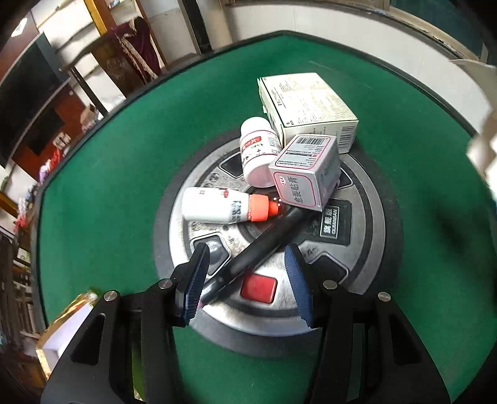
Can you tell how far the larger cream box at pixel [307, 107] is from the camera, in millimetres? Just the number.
141
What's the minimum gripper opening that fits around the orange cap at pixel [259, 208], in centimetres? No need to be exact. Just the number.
2
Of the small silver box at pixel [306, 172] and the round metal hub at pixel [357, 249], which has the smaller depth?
small silver box
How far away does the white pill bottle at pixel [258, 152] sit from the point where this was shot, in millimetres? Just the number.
137
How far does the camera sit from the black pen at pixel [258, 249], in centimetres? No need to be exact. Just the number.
13
